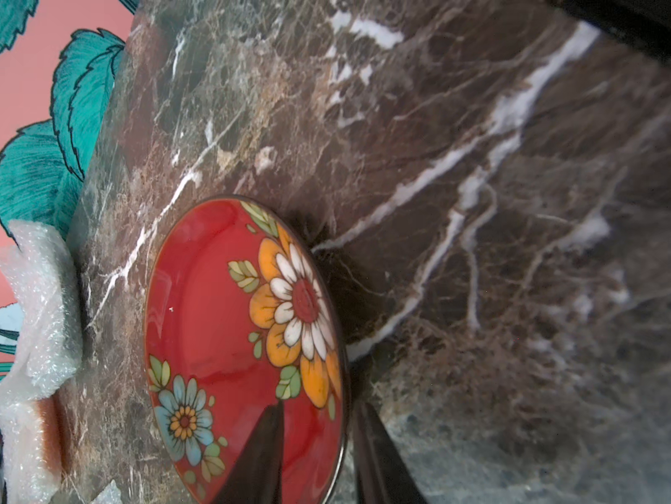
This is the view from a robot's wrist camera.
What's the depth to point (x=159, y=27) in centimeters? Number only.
21.3
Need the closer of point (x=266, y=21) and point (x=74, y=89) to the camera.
point (x=266, y=21)
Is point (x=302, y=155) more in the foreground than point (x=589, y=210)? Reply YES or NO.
NO
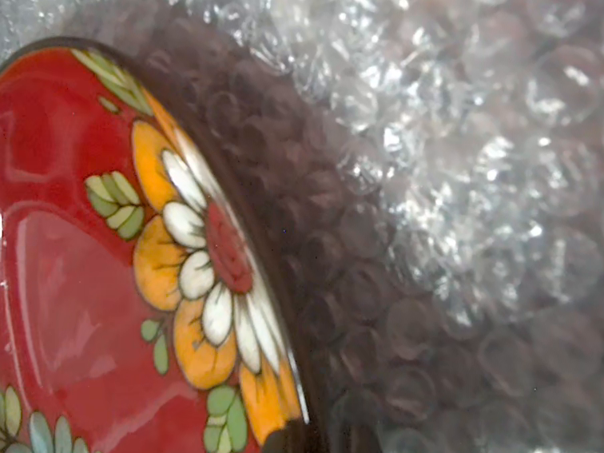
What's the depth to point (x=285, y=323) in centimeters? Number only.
9.6
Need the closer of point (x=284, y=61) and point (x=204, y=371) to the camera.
point (x=284, y=61)
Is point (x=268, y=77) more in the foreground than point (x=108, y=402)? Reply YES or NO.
YES
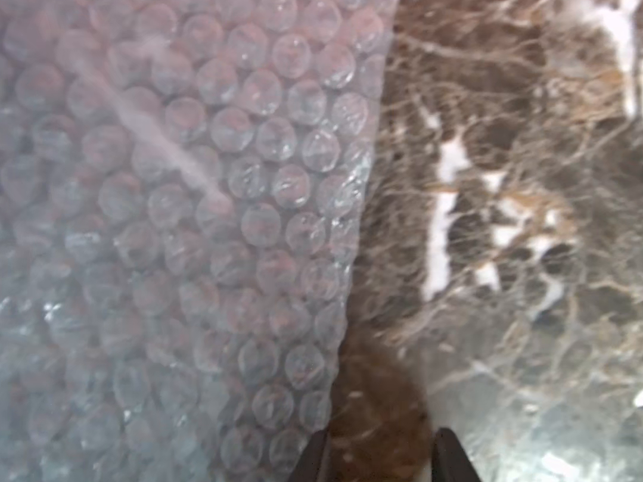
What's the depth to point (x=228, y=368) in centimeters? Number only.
10.1
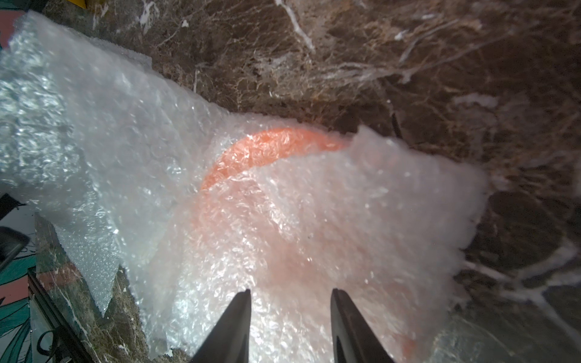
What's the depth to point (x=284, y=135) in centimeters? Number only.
13.5
